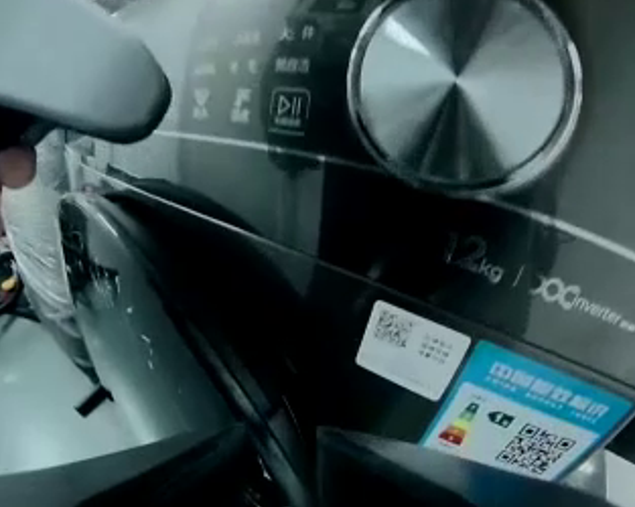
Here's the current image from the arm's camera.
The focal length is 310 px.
If you stretched a string from the spot at (398, 108) straight to the spot at (21, 220), how long would it be? Give it in centimeters. Leave out the unit.
97.1
Where along the depth axis is the spot at (461, 339), counting from the camera? Give it in centimeters. Leave out the unit.
10.6
Please identify which of the spot at (398, 108) and the spot at (234, 1) is nearest the camera.
spot at (398, 108)
Under 4.3 cm from the camera, the spot at (416, 106)?
no
